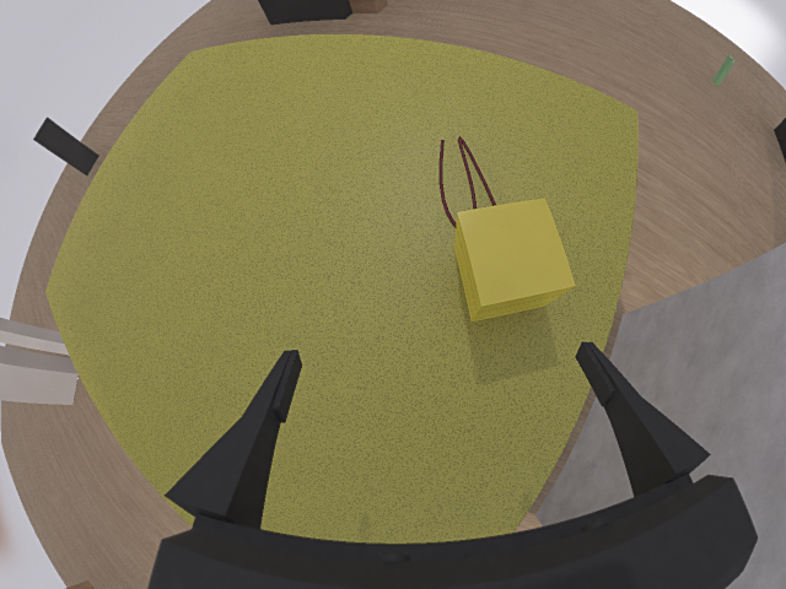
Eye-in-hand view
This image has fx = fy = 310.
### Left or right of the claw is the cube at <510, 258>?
right

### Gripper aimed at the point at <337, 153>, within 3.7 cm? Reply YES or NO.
NO.

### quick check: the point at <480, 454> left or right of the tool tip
right

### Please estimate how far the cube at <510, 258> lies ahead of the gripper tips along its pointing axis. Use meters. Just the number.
0.080

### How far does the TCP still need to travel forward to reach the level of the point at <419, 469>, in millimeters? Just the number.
27

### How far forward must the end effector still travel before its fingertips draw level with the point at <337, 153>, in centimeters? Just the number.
23.4

